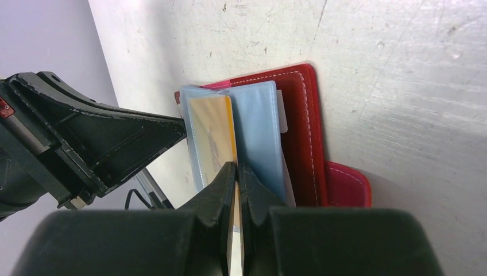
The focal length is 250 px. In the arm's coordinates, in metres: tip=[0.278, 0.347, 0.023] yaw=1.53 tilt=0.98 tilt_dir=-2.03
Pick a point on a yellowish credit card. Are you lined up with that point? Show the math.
Yellowish credit card: pixel (212, 132)
Spot straight below the gripper: (255, 159)
Error right in the picture ≈ -0.032 m
Error up in the picture ≈ 0.009 m
Picture right, in the arm's axes = (cos(yaw), sin(yaw)) = (cos(1.53), sin(1.53)) = (0.041, 0.999)
Picture up, in the arm's axes = (-sin(yaw), cos(yaw)) = (-0.999, 0.041)
Move = error right × picture right + error up × picture up = -0.032 × (0.041, 0.999) + 0.009 × (-0.999, 0.041) = (-0.010, -0.032) m
Goal = tip + move = (0.278, 0.347) + (-0.010, -0.032) = (0.268, 0.315) m
Distance to move = √((-0.010)² + (-0.032)²) = 0.034 m
Lined up (within 0.02 m)? 0.034 ≥ 0.02, so no
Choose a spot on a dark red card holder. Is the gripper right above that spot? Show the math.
Dark red card holder: pixel (302, 115)
Spot straight below the gripper: (255, 159)
Error right in the picture ≈ 0.035 m
Error up in the picture ≈ 0.045 m
Picture right, in the arm's axes = (cos(yaw), sin(yaw)) = (cos(1.53), sin(1.53)) = (0.041, 0.999)
Picture up, in the arm's axes = (-sin(yaw), cos(yaw)) = (-0.999, 0.041)
Move = error right × picture right + error up × picture up = 0.035 × (0.041, 0.999) + 0.045 × (-0.999, 0.041) = (-0.044, 0.037) m
Goal = tip + move = (0.278, 0.347) + (-0.044, 0.037) = (0.234, 0.384) m
Distance to move = √((-0.044)² + 0.037²) = 0.057 m
Lined up (within 0.02 m)? 0.057 ≥ 0.02, so no
